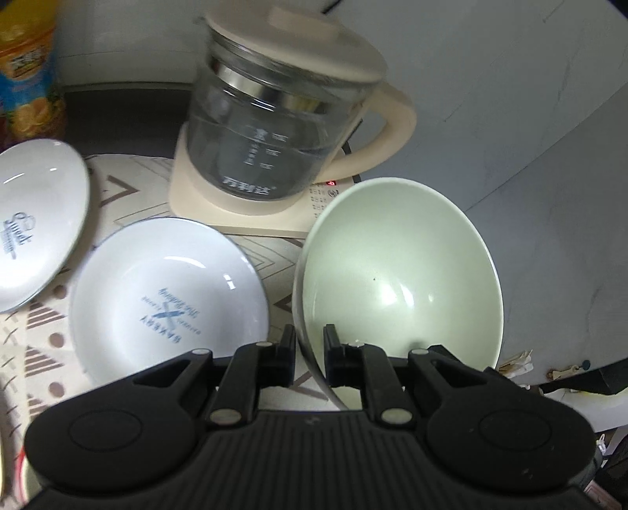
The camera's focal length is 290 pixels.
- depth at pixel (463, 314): 190 mm.
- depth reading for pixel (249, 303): 249 mm.
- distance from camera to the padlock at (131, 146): No padlock in this image.
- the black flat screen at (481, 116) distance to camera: Can't see any black flat screen.
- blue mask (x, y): Not in view.
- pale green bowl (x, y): (400, 271)
